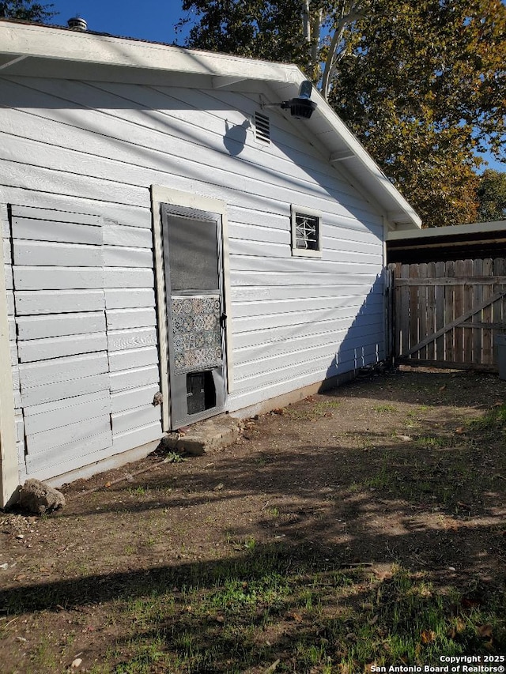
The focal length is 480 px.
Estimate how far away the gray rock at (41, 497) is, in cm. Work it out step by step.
Endpoints: (17, 501), (65, 501)
Real size ≈ 37.6 cm
Size in pixels = 65 − 17 = 48 px
Distance = focal length × real size ÷ size in pixels = 480 × 37.6 ÷ 48 = 376.0 cm
